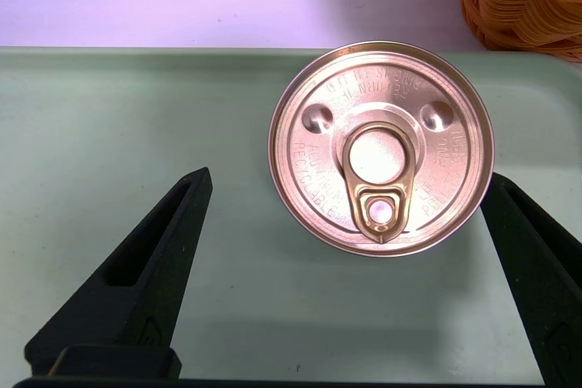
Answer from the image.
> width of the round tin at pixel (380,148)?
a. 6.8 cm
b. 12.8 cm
a
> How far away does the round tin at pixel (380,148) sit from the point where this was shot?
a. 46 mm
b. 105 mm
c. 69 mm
b
